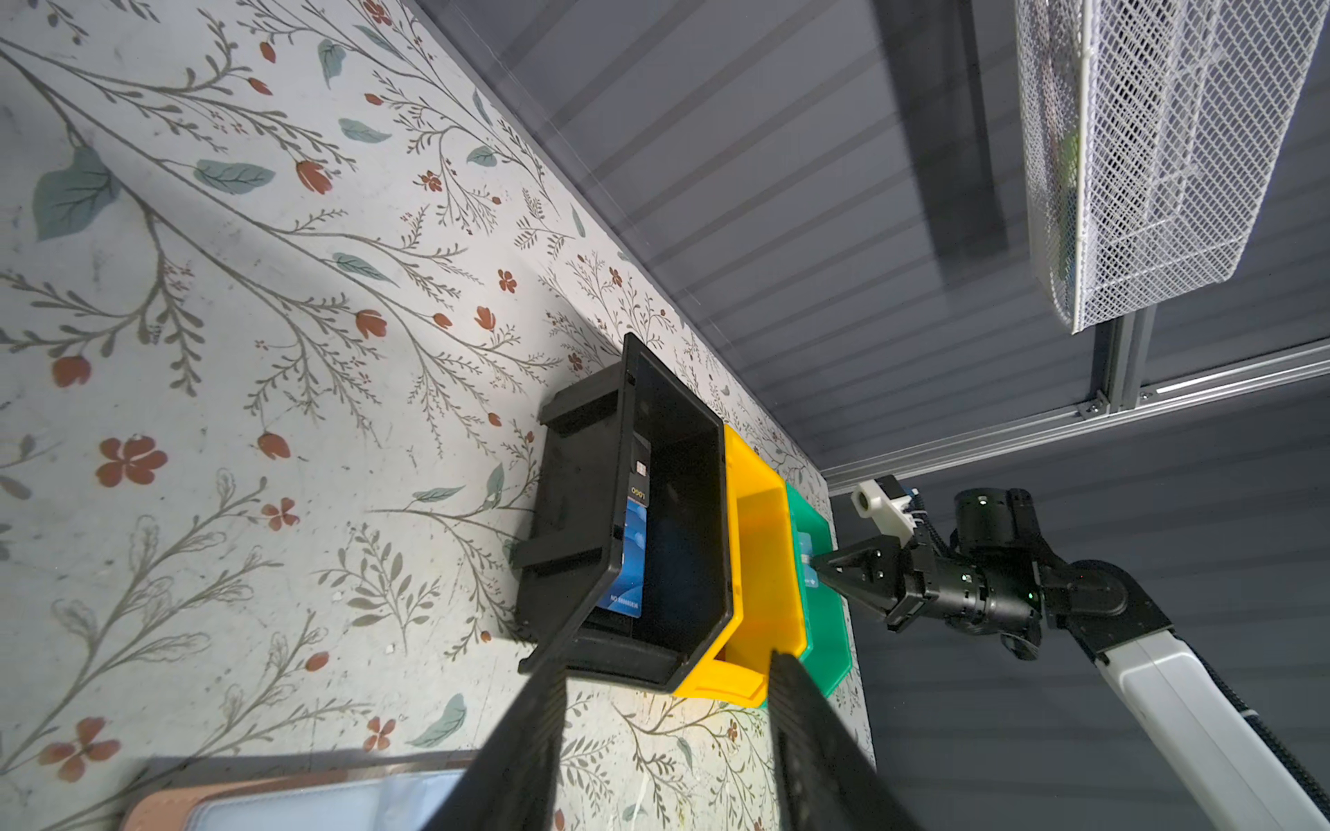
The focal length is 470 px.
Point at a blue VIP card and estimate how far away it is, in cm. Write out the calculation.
Pixel: (630, 607)
Opposite edges: (618, 611), (646, 513)
Size in pixels = √((646 − 618)² + (611 − 513)²) = 102 px
Actual size ≈ 7.1 cm
Depth = focal length × actual size / size in pixels = 470 × 7.1 / 102 = 32.7 cm
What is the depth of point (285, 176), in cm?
22.2
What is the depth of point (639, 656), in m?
0.263
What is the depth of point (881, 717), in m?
0.704
